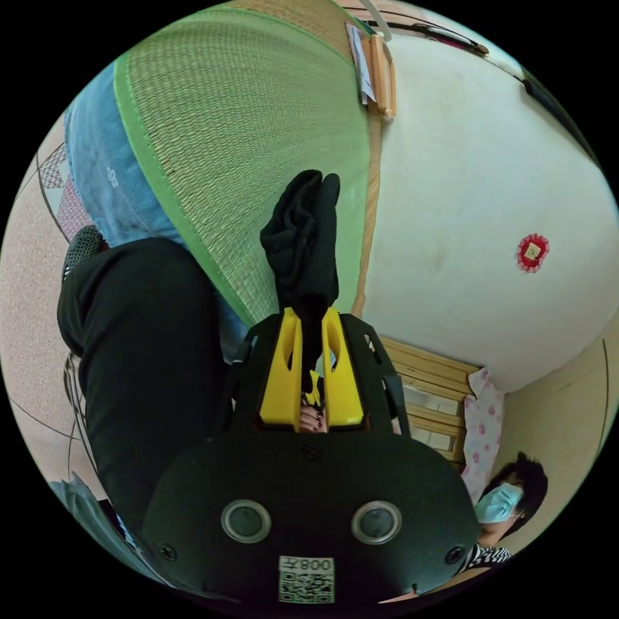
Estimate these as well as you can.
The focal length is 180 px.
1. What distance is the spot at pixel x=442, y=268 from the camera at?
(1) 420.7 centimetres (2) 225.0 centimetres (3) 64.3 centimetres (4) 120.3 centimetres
(4) 120.3 centimetres
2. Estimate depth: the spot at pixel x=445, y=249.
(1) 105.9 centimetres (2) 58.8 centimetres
(1) 105.9 centimetres
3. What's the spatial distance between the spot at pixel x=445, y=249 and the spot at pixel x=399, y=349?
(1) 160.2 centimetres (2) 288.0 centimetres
(1) 160.2 centimetres
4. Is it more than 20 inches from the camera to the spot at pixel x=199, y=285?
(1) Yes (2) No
(2) No
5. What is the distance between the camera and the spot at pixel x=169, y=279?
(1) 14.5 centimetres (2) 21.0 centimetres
(2) 21.0 centimetres
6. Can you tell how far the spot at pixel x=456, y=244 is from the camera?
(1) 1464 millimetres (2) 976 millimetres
(2) 976 millimetres
